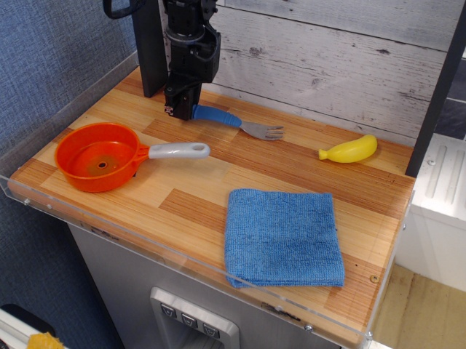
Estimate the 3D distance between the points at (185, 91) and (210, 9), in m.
0.090
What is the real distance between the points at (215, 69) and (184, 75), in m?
0.034
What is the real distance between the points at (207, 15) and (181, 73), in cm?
7.0
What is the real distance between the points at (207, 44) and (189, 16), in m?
0.033
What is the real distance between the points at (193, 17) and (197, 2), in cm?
1.5
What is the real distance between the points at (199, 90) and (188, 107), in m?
0.044
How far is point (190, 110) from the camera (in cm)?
51.1
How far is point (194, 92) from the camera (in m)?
0.535
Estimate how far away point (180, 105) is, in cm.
49.6
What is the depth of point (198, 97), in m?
0.538
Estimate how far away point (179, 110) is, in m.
0.515
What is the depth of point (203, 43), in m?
0.443
